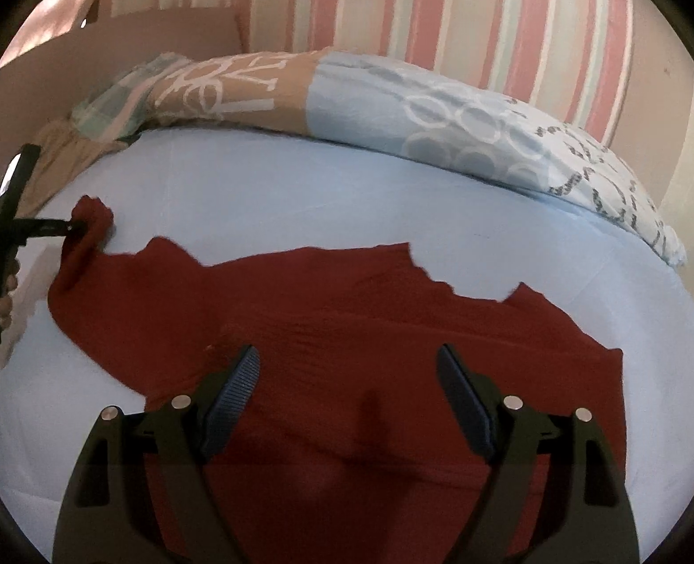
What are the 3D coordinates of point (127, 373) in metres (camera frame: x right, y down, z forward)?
(-0.167, 0.071, 0.152)

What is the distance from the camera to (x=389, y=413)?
0.522 ft

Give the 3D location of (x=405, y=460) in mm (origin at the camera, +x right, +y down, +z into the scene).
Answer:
(36, 108, 138)

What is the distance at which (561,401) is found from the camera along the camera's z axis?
0.157 meters

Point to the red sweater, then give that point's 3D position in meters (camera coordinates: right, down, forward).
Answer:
(344, 329), at (-0.002, 0.035, 0.201)

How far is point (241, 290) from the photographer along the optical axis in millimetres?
223

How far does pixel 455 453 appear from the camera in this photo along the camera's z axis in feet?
0.460

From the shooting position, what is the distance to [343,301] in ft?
0.726

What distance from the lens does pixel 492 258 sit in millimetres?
296

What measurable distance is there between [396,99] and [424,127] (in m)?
0.078

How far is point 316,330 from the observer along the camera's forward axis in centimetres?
19.9

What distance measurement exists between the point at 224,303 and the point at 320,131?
42.2 centimetres

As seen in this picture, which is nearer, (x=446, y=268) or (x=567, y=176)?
(x=446, y=268)

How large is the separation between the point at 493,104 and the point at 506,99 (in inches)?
6.40

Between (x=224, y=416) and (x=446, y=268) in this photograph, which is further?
(x=446, y=268)

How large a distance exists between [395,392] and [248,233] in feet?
0.728

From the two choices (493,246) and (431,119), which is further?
(431,119)

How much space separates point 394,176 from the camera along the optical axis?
0.414m
